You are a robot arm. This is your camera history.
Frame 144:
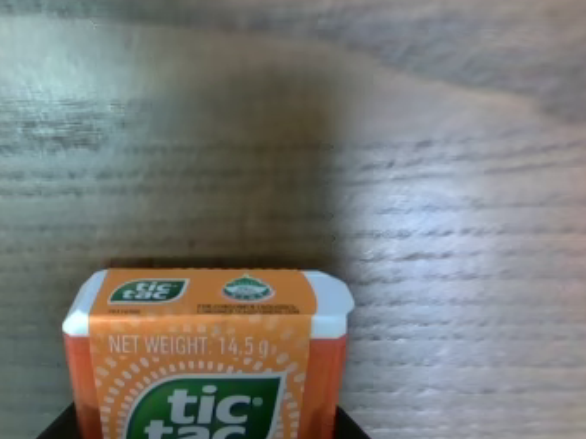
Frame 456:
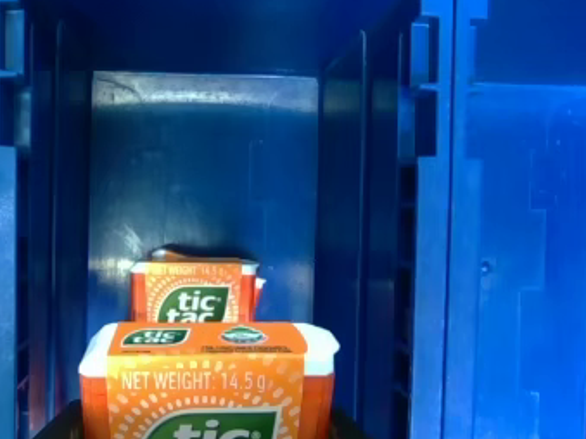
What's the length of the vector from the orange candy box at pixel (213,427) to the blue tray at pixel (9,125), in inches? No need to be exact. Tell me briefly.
Approximately 3 inches.
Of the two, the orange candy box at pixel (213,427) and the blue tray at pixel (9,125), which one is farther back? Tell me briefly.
The farther one is the blue tray.
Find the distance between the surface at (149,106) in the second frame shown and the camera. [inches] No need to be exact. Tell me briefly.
7 inches.
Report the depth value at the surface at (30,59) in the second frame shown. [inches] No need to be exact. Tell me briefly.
5 inches or so.
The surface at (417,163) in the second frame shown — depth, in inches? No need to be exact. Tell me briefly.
Its depth is about 5 inches.
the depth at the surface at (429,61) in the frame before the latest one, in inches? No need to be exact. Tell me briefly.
I'd say 4 inches.
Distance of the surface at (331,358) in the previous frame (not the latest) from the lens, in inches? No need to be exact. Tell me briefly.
Close to 3 inches.
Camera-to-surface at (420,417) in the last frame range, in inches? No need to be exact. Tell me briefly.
The depth is 5 inches.
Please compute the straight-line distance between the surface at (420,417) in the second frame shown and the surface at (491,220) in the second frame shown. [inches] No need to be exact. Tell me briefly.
Straight line: 4 inches.
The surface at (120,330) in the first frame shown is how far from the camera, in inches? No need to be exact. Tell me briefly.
3 inches or so.
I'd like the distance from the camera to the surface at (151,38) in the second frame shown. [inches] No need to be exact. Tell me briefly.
About 6 inches from the camera.
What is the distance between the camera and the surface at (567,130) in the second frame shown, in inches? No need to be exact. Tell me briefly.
Depth: 9 inches.
